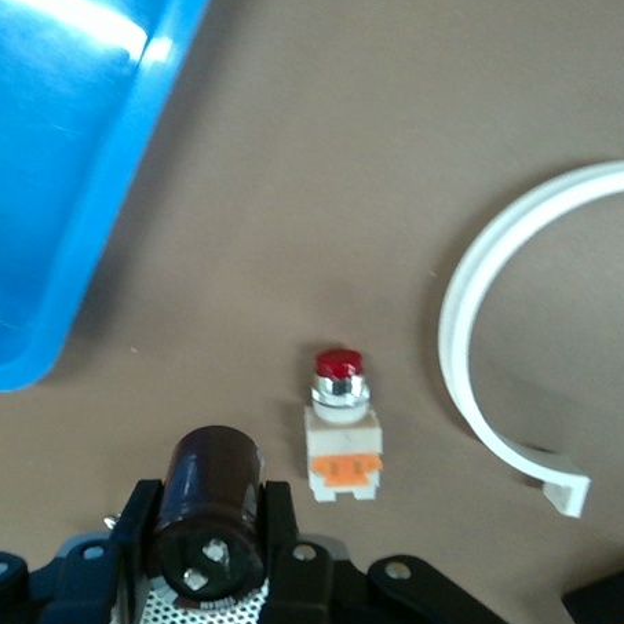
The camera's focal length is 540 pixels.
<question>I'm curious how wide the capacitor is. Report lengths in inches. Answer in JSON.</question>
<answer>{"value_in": 1.0}</answer>
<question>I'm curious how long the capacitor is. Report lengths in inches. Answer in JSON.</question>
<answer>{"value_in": 1.9}</answer>
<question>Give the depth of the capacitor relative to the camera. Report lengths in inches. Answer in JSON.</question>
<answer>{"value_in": 5.1}</answer>
